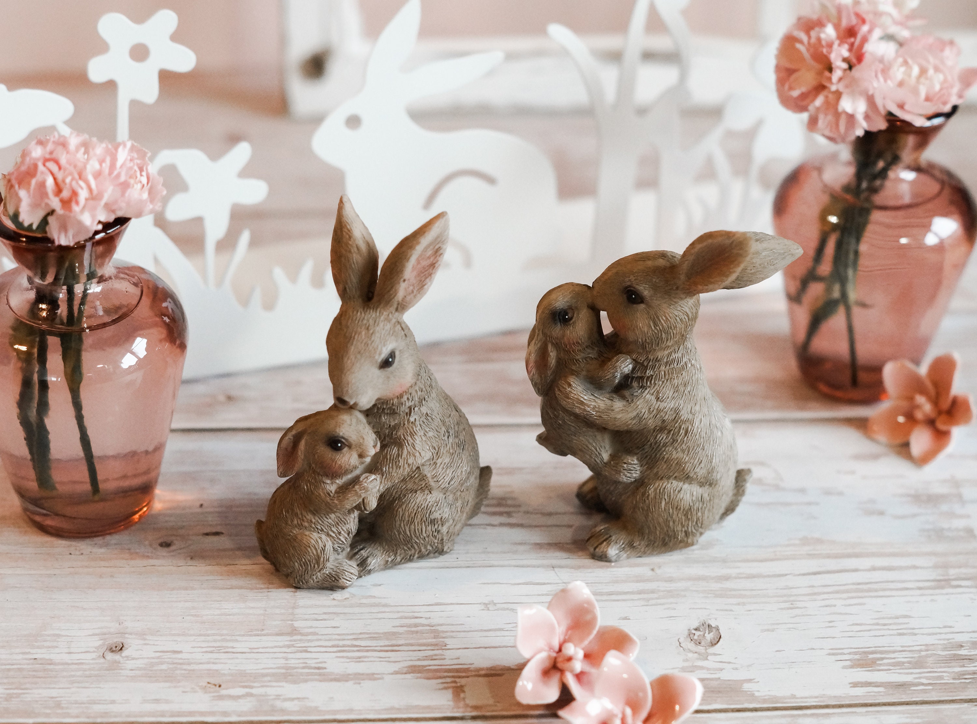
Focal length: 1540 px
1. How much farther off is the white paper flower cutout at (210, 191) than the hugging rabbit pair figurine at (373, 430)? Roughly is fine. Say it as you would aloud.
nine centimetres
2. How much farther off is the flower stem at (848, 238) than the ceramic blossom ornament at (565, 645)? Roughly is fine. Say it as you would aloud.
eleven centimetres
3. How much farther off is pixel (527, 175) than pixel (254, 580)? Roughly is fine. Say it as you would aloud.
eleven centimetres
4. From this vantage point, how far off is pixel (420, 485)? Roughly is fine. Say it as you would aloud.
fifty centimetres
